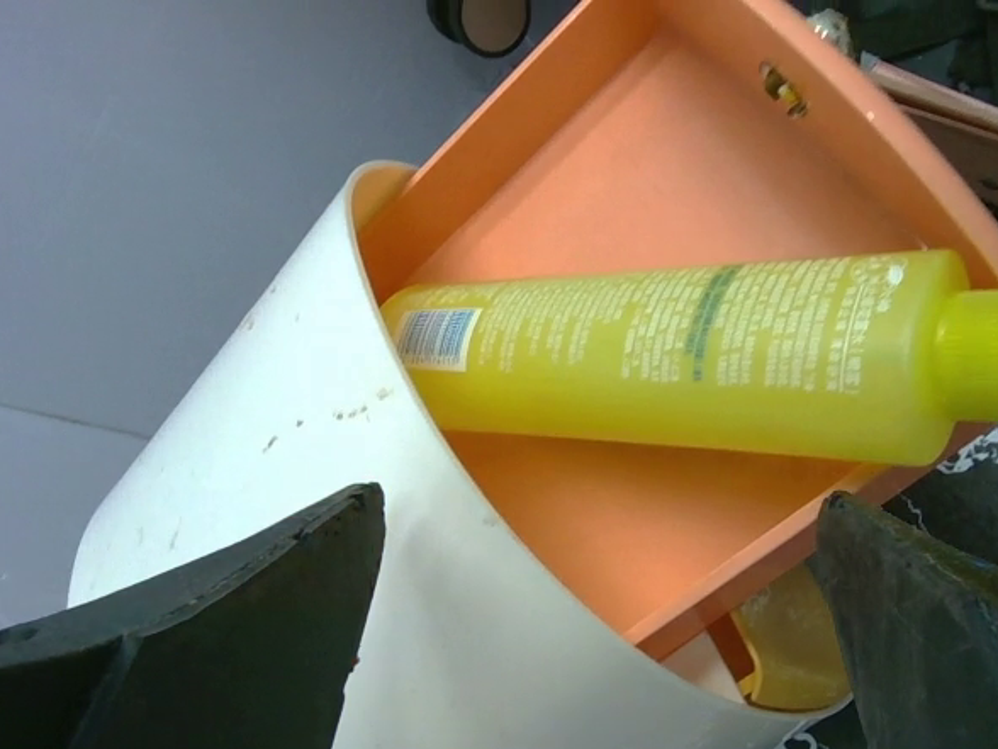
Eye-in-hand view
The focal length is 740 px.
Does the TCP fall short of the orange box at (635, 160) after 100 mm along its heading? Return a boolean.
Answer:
true
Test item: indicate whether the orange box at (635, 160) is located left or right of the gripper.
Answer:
Looks like right.
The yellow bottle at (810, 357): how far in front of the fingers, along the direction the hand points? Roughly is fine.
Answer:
12 mm from the fingertips.
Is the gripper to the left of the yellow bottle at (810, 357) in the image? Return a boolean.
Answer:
true
